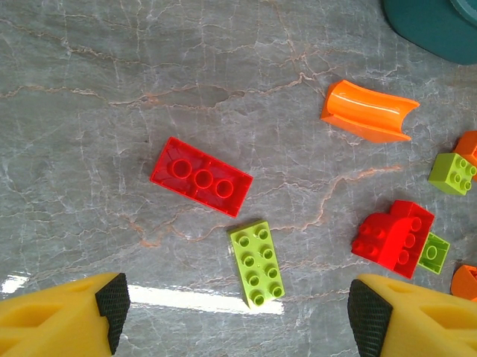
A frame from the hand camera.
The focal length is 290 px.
- Sliding the camera sideways to centre the dark teal bin @ (441,26), which way should it move, left or right?
- right
- If columns are counted from the image's left edge, is the green brick @ (252,243)'s column number minus the lime brick @ (452,172)'s negative or positive?
- negative
- If the green brick @ (252,243) and the lime brick @ (452,172) swapped places, which way would the green brick @ (252,243) have to move across the image, left or right?
- right
